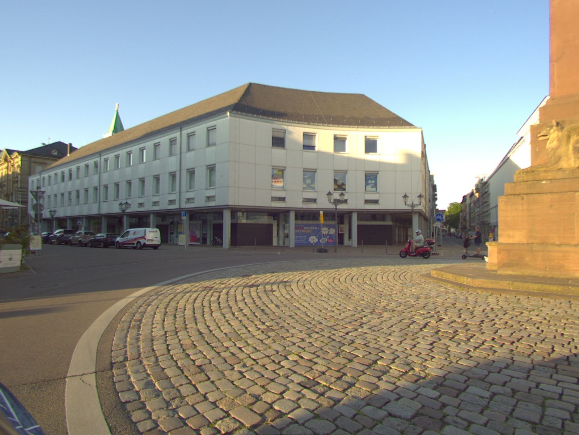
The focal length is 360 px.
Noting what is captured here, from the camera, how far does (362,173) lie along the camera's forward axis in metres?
35.6

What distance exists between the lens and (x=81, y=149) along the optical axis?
230ft

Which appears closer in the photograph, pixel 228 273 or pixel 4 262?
pixel 228 273

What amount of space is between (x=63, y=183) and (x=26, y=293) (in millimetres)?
57601

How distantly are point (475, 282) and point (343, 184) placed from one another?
28073 mm

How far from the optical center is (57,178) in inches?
2379

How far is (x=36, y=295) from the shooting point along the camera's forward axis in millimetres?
8165

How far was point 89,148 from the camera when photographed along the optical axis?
6422cm

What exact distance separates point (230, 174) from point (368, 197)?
44.9 feet

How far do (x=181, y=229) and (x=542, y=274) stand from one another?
37438 millimetres

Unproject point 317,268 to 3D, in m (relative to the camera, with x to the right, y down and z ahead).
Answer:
(1.01, 1.75, 12.78)

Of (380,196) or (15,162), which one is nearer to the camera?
(380,196)

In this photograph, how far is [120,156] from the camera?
4471cm

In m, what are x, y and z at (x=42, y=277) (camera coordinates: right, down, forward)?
(-8.03, 1.89, 11.76)

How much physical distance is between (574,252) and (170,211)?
34513 millimetres

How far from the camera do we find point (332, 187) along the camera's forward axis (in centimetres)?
3517

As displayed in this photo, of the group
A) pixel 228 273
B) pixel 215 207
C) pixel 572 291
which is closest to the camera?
pixel 572 291

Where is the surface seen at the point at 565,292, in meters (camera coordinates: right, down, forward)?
(5.13, 1.36, 6.73)

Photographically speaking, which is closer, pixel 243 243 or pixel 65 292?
pixel 65 292

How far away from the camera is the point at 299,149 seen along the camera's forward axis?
34348mm

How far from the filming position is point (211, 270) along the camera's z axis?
41.9ft

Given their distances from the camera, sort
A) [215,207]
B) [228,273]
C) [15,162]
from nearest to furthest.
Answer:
[228,273], [215,207], [15,162]

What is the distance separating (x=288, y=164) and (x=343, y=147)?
627 cm
